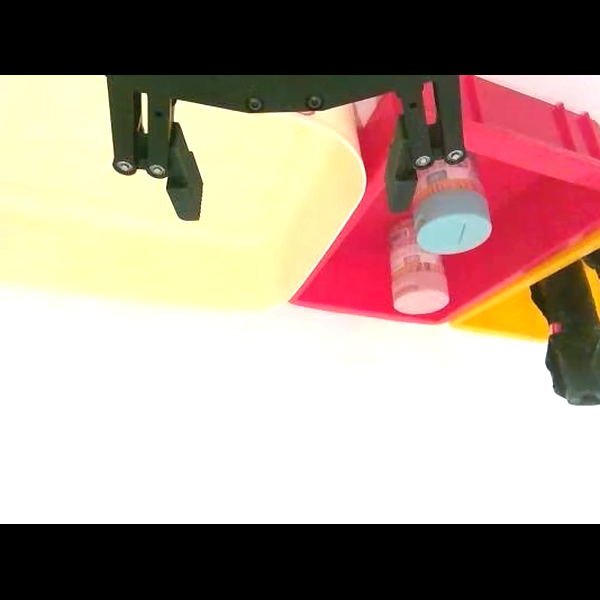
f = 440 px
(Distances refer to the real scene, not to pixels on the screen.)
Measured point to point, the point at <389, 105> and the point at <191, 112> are 14 cm apart.
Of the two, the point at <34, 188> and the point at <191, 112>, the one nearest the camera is the point at <191, 112>.
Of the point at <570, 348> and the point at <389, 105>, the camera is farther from the point at <570, 348>.
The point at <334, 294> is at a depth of 45 cm.
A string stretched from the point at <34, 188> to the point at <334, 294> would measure 29 cm.
